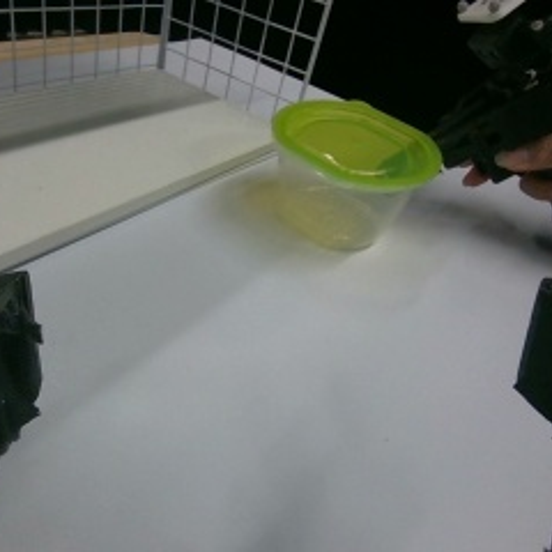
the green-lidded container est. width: 9 cm
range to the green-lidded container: 35 cm
